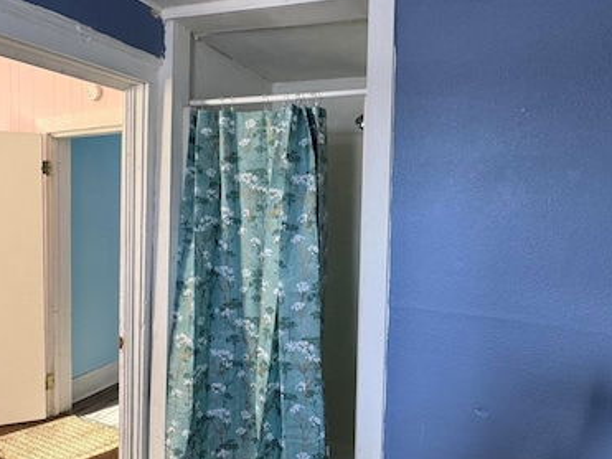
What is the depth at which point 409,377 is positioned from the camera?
146 centimetres

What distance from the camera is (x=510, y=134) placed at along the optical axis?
1328mm

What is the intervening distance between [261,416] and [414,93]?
124cm

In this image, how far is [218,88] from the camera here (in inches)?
84.3

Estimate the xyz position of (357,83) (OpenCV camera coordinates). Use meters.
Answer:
(0.30, -0.86, 2.61)

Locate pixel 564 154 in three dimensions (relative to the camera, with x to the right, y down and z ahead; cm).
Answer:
(74, -21, 128)

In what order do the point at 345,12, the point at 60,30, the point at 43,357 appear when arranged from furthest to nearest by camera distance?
the point at 43,357 > the point at 345,12 > the point at 60,30

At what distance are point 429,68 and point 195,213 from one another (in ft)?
3.26

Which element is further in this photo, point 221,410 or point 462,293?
point 221,410

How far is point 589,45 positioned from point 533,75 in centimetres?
15

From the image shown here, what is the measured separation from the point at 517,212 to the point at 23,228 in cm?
277

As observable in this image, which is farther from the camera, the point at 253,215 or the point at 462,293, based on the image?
the point at 253,215

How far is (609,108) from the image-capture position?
1.24 meters

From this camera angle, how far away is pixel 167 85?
177 centimetres

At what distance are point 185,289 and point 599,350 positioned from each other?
4.52 feet

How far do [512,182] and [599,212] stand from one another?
9.4 inches

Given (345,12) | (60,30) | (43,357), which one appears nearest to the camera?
(60,30)

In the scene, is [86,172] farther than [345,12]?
Yes

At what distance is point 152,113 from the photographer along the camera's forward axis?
1.77m

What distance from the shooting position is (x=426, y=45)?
141 centimetres

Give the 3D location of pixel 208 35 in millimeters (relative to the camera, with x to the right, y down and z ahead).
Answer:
(-429, -853, 1938)

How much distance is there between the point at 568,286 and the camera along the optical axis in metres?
1.28

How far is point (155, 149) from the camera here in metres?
1.80
